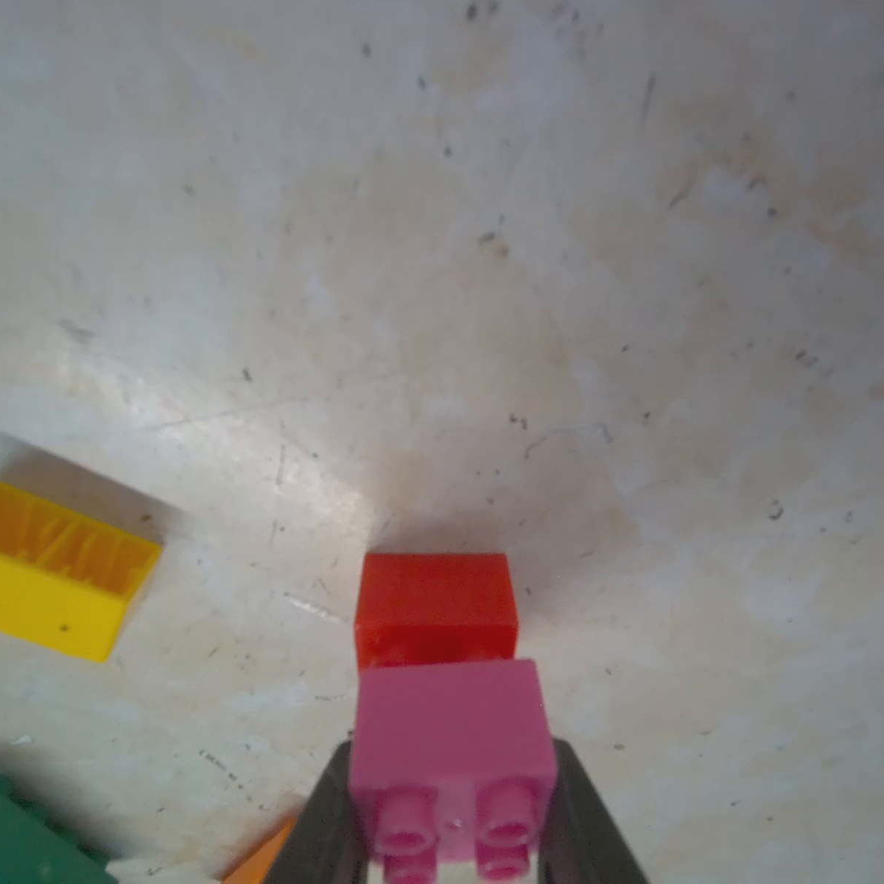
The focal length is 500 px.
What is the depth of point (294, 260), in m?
0.080
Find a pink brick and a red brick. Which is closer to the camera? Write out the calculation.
Pink brick: at (448, 728), depth ≈ 7.9 cm
Red brick: at (434, 604), depth ≈ 9.9 cm
Comparison: 7.9 < 9.9
Answer: pink brick
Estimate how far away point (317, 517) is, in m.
0.107
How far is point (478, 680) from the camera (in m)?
0.085
